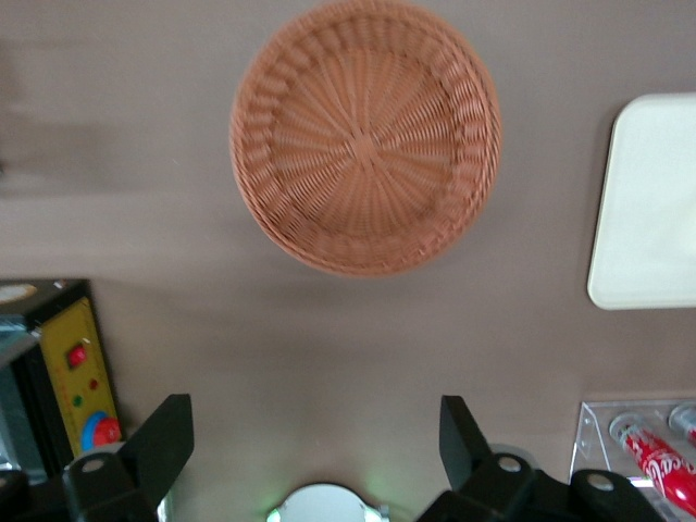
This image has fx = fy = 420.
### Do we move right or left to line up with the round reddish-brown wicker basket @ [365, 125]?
right

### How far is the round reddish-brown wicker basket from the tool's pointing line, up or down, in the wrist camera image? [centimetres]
up by 16.0 cm

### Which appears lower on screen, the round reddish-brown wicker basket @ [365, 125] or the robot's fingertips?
the robot's fingertips

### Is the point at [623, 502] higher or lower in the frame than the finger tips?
lower

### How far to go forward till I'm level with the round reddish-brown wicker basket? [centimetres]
roughly 36.0 cm

